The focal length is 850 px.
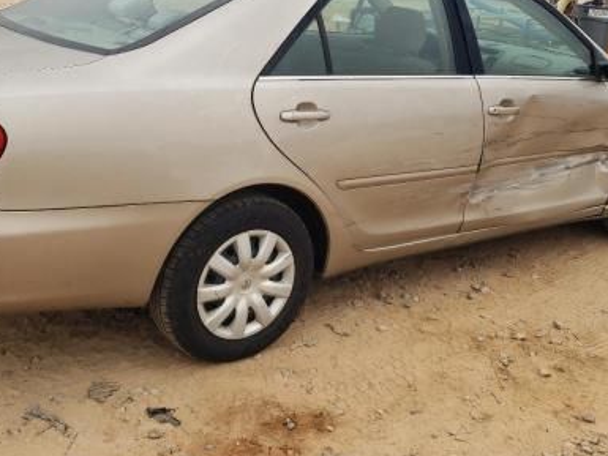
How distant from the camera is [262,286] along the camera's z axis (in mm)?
3308

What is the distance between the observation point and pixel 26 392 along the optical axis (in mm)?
3134

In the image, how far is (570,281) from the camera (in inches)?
174

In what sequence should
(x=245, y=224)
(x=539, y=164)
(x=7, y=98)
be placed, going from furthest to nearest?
(x=539, y=164)
(x=245, y=224)
(x=7, y=98)

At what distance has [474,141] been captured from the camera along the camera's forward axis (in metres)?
3.79

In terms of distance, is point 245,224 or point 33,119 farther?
point 245,224

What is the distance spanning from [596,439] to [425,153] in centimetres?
129

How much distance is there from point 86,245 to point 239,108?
0.73 m

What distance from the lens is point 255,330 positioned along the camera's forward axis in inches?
133

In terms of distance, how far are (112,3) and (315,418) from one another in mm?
1881

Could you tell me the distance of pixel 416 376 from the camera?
3440 mm

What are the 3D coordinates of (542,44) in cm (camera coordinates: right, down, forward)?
(119, -92, 422)

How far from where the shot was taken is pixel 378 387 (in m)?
3.34

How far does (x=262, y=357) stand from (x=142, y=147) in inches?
42.6

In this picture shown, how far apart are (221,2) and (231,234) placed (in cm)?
89

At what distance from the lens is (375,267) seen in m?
4.43

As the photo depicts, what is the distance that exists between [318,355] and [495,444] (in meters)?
0.82

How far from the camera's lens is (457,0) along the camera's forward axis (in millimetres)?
3865

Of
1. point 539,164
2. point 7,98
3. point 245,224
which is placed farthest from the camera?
point 539,164

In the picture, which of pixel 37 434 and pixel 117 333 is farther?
pixel 117 333

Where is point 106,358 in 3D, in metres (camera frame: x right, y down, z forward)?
(-0.78, 0.51, 3.39)

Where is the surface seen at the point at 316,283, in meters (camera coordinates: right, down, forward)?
(0.06, 0.27, 4.20)

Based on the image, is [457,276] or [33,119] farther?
[457,276]
